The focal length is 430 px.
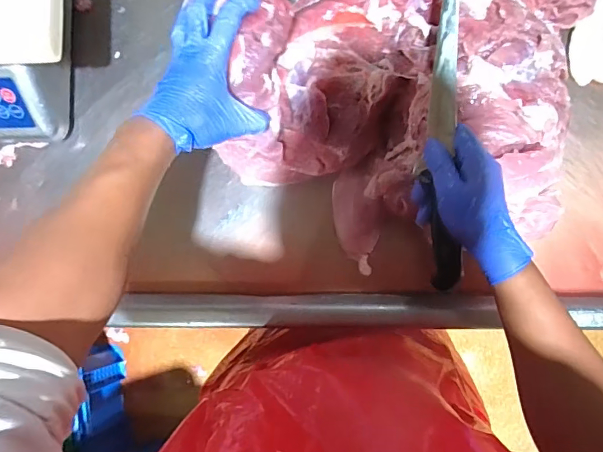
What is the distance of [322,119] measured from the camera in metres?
0.484

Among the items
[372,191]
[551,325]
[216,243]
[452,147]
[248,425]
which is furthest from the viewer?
[216,243]

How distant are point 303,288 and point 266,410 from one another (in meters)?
0.291

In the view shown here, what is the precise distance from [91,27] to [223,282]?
390 mm

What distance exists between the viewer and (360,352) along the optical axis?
0.434m

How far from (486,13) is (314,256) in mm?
341

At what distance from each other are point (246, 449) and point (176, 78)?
33.0 centimetres

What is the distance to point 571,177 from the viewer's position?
0.525m

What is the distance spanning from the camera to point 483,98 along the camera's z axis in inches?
17.16

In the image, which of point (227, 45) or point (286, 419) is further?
point (227, 45)

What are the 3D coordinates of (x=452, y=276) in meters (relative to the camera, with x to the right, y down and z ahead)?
(0.157, 0.053, 0.434)

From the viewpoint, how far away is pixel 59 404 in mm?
278

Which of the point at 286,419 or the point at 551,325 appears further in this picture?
the point at 551,325

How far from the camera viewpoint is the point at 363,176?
502 millimetres

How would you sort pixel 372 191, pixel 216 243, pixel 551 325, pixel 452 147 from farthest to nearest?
pixel 216 243 > pixel 372 191 > pixel 452 147 > pixel 551 325

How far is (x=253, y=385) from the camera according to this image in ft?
1.140

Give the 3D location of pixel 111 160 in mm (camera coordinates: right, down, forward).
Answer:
(-151, -50, 375)

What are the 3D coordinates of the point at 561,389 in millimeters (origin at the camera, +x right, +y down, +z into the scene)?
(217, 137, 329)

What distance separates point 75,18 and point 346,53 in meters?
0.394

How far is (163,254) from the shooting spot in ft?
1.932

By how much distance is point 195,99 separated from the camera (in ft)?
1.381

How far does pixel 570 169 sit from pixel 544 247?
0.105 metres
